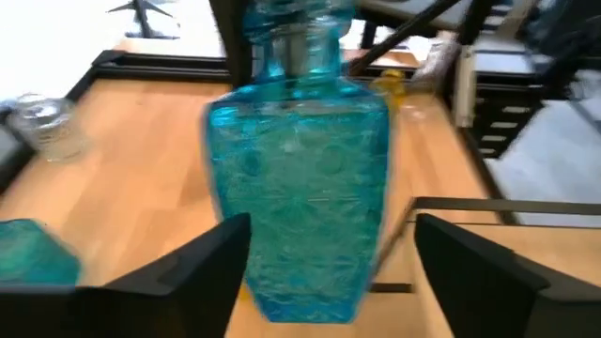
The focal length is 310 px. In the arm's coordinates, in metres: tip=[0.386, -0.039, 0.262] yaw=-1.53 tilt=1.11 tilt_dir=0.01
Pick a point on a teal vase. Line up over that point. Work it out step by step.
Teal vase: pixel (297, 126)
Going straight down, the gripper lands at: (327, 239)
Gap right in the picture ≈ -0.014 m
Gap up in the picture ≈ 0.018 m
Picture right, in the arm's axes = (cos(yaw), sin(yaw)) = (cos(-1.53), sin(-1.53)) = (0.041, -0.999)
Picture up, in the arm's axes = (-sin(yaw), cos(yaw)) = (0.999, 0.041)
Move = gap right · picture right + gap up · picture up = -0.014 · (0.041, -0.999) + 0.018 · (0.999, 0.041) = (0.017, 0.015) m
Goal = tip + move = (0.386, -0.039) + (0.017, 0.015) = (0.403, -0.024) m
Distance to move = √(0.017² + 0.015²) = 0.023 m
Already lined up (within 0.02 m)? 0.023 ≥ 0.02, so no
